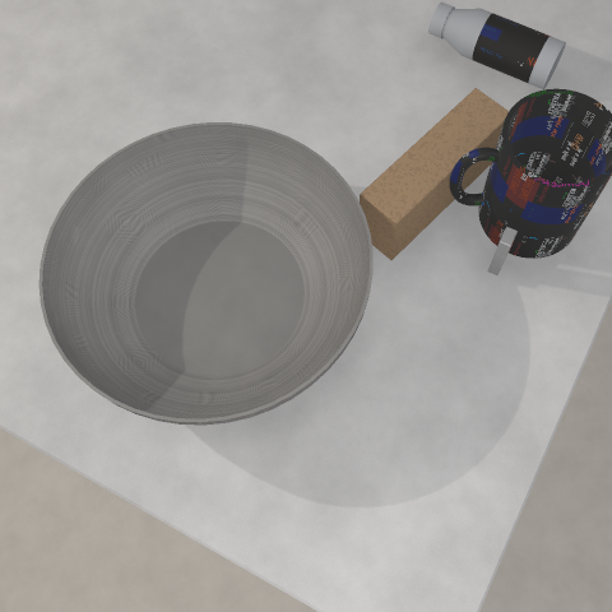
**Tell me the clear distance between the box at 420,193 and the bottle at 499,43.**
0.069 m.

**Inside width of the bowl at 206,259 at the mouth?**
0.244 m.

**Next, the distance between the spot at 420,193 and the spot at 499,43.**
0.192 m.

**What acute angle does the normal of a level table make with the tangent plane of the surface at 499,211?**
1 deg.

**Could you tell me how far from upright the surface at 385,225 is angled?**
1 deg.

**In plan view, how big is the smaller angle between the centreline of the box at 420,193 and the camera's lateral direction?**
45 deg.

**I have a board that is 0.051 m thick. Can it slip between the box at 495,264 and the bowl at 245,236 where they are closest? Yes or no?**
Yes.

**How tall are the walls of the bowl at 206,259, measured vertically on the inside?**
0.065 m.

